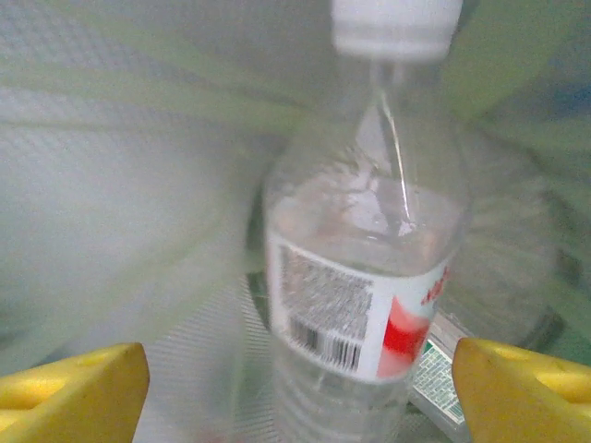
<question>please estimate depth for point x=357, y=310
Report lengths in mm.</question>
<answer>110 millimetres</answer>
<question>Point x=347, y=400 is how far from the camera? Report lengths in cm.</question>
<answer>13.7 centimetres</answer>
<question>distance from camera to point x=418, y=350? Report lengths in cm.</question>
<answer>12.9 centimetres</answer>
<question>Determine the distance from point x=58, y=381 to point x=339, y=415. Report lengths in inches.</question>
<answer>4.3 inches</answer>
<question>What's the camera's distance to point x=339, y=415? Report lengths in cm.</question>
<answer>14.5 centimetres</answer>
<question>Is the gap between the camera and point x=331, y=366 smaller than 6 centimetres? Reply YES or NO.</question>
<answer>NO</answer>
